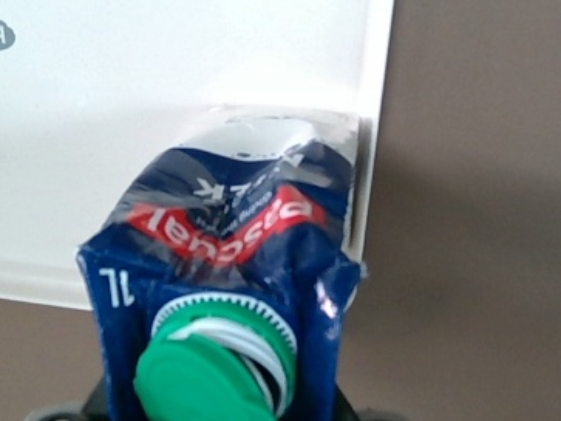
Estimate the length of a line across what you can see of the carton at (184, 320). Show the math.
True size ≈ 4.8 cm
Edge pixels: (96, 320), (343, 320)
Size in the image = 343 - 96 = 247 px
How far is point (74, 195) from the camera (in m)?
0.328
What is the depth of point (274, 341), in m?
0.108
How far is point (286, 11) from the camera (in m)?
0.295
